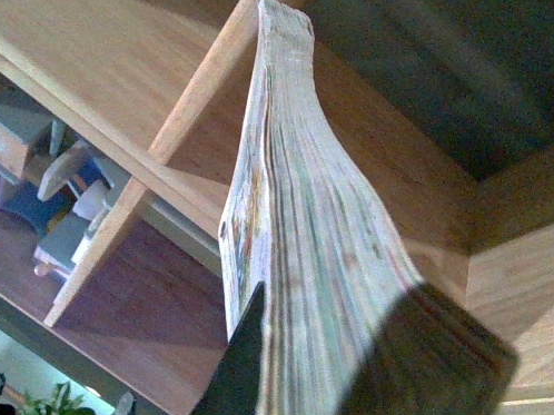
the spot at pixel (182, 185) camera range	35.1 cm
the spot at pixel (319, 412) depth value	6.3 cm
the spot at pixel (402, 209) distance from viewpoint	49.2 cm
the spot at pixel (386, 111) depth from viewpoint	56.8 cm
the spot at pixel (270, 334) depth estimate	6.9 cm
